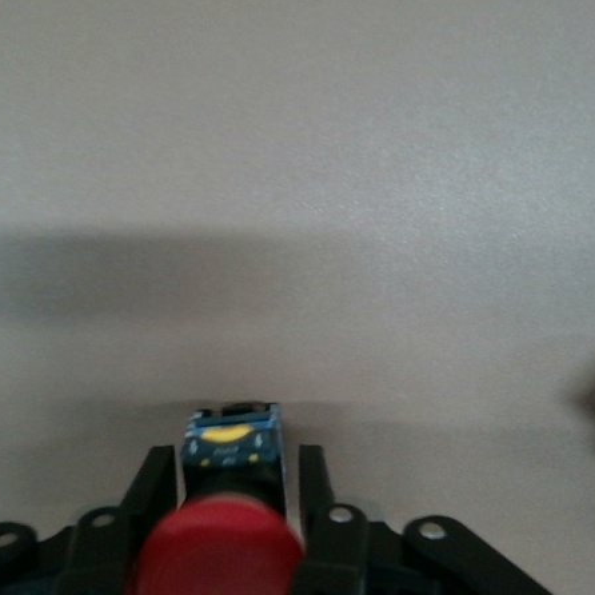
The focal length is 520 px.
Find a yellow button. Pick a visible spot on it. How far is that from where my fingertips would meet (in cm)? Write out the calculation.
Where the fingertips would meet: pixel (237, 476), depth ≈ 16.4 cm
Yellow button: pixel (222, 434), depth ≈ 15.2 cm
Ahead = object depth − fingertip depth = 15.2 − 16.4 = -1.2 cm
Right of the fingertips ≈ -0.4 cm
Down from the fingertips ≈ -1.7 cm
Total distance = √(ahead² + right² + down²) = √((-1.2)² + (-0.4)² + (-1.7)²) = 2.1 cm
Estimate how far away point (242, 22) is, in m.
0.175
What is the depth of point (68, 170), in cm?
17.9
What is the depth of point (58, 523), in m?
0.192
